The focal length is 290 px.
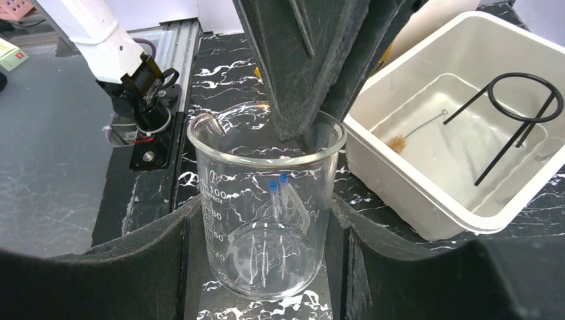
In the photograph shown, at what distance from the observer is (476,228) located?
0.870 feet

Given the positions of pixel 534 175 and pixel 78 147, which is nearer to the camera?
pixel 534 175

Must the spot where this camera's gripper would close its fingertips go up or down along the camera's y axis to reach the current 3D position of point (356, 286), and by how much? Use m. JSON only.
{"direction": "down", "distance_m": 0.017}

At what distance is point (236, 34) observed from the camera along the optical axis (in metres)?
0.67

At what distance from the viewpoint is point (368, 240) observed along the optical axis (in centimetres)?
8.1

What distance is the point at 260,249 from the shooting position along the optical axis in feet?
0.37

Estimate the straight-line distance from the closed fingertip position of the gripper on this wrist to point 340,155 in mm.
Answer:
350

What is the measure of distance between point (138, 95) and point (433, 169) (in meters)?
0.47

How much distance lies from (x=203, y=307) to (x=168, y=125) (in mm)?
321

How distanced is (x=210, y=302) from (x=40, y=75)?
0.68 m

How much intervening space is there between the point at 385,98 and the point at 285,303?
0.31m

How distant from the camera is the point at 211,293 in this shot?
1.285 feet

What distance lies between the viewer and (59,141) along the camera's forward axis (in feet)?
1.83

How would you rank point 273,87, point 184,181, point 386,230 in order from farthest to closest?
point 184,181
point 273,87
point 386,230

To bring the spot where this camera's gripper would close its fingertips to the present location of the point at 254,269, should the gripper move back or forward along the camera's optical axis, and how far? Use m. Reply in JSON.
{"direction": "back", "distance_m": 0.033}

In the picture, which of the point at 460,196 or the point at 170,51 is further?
the point at 170,51

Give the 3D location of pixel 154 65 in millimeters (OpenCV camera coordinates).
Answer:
(-202, -153, 450)

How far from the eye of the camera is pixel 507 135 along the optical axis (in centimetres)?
46.3

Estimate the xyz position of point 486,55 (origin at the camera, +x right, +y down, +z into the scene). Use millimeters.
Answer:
(309, -163, 434)

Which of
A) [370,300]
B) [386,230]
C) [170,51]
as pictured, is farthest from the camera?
[170,51]

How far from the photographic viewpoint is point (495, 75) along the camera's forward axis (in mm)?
439

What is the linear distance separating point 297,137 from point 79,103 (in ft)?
2.18

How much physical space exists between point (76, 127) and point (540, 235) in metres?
0.81

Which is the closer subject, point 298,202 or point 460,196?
point 298,202

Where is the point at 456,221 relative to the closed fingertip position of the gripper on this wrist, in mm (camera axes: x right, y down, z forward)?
(174, 38, 125)

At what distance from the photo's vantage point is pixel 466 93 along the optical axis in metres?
0.49

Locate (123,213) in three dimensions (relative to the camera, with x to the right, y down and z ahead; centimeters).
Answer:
(-25.7, 8.1, 46.3)
